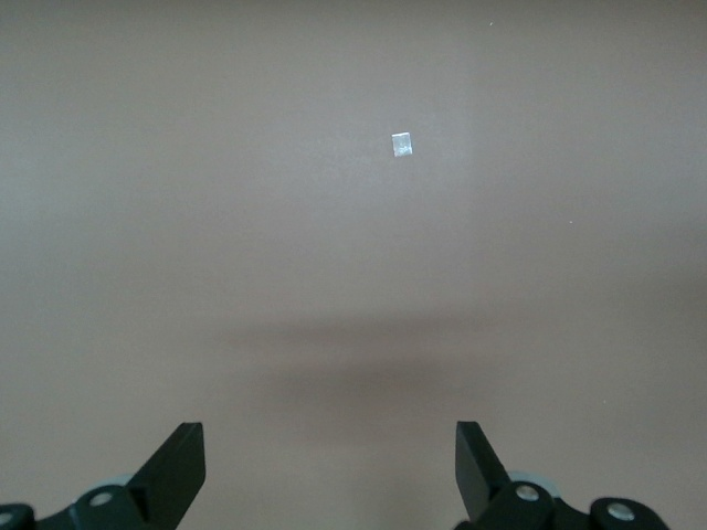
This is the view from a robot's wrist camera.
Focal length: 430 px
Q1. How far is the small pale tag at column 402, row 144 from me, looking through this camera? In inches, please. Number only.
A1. 23.0

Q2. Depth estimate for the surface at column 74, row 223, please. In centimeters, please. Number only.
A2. 60.2

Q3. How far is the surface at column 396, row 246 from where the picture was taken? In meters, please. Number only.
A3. 0.599

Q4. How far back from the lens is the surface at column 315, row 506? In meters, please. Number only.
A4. 0.641

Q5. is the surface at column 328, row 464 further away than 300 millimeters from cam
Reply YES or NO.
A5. YES.

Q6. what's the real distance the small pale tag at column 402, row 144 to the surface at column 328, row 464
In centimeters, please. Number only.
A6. 47.5

